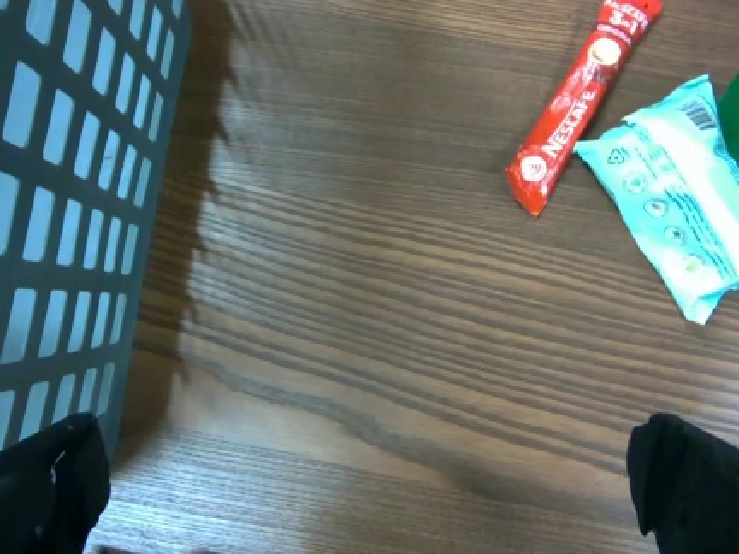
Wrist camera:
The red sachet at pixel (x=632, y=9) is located 33.5 centimeters from the end effector's fingertips.
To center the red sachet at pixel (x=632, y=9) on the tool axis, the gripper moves 15.5 centimeters right and 5.5 centimeters up.
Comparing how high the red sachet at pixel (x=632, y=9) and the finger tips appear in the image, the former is higher.
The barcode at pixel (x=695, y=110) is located 29.2 centimeters from the end effector's fingertips.
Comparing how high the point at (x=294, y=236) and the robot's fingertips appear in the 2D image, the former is higher.
